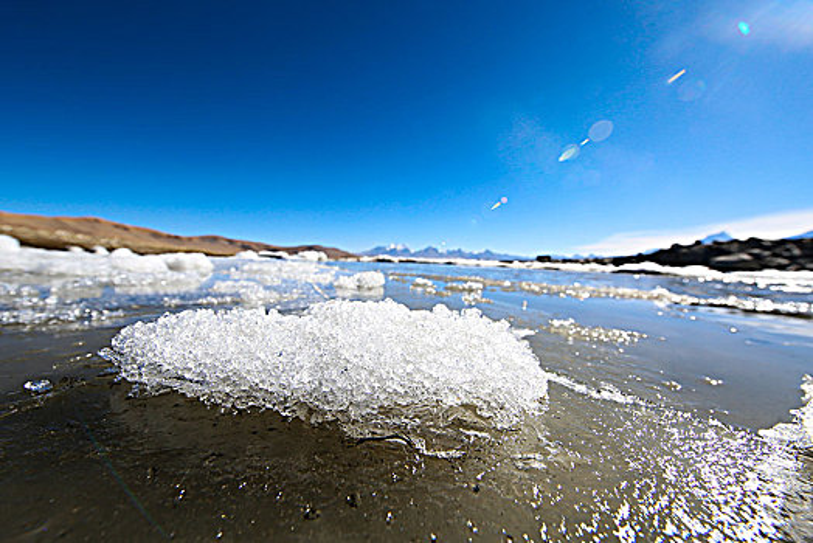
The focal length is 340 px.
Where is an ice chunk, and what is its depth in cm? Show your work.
Location: (339, 362)
Opposite edges: (109, 352), (543, 374)
Span in pixels = √((543 - 109)² + (374 - 352)²) = 435 px
True span ≈ 38.0 cm
Depth = focal length · true span / span in pixels = 340 · 38.0 / 435 = 29.7 cm
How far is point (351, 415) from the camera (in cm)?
28.1
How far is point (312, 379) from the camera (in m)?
0.288
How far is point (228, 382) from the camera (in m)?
0.290
